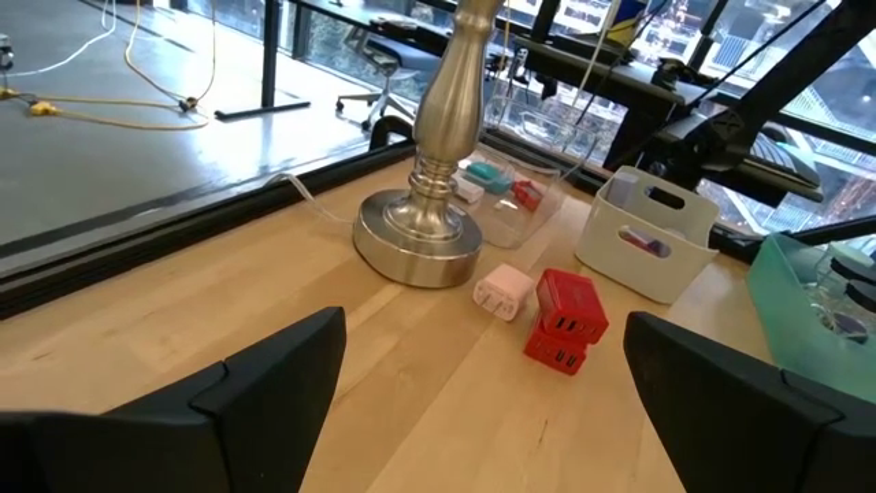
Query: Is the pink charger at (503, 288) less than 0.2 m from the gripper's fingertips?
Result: no
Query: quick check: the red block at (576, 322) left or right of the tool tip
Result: I'm going with right.
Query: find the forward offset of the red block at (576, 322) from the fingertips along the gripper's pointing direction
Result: The red block at (576, 322) is 8.2 in ahead.
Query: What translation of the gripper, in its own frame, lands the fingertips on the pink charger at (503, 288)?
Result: The gripper should go 1.7 in to the right, 4.3 in down and 10.4 in forward.
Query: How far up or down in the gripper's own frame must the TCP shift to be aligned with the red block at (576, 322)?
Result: The up/down offset of the red block at (576, 322) from the tool axis, in the gripper frame, is 4.5 in down.
